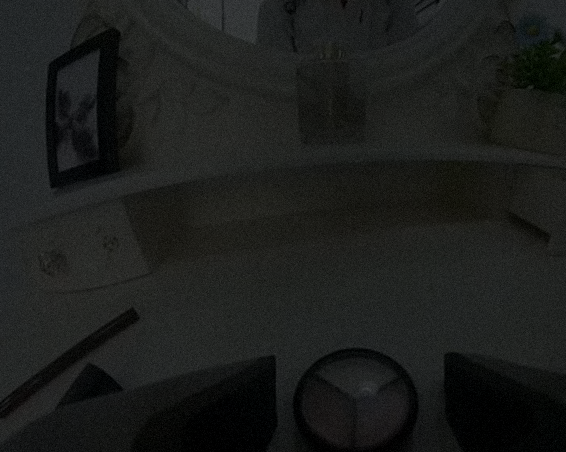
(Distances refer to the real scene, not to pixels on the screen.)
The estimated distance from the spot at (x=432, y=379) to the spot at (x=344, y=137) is 202 millimetres.
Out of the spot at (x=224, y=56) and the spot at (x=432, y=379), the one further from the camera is the spot at (x=224, y=56).
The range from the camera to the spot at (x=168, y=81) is 255 millimetres.
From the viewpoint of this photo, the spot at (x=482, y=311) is 114 millimetres away.
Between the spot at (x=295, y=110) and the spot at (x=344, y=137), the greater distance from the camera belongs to the spot at (x=295, y=110).
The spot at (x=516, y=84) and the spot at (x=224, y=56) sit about 348 millimetres from each other.
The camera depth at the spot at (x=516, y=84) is 180 millimetres.
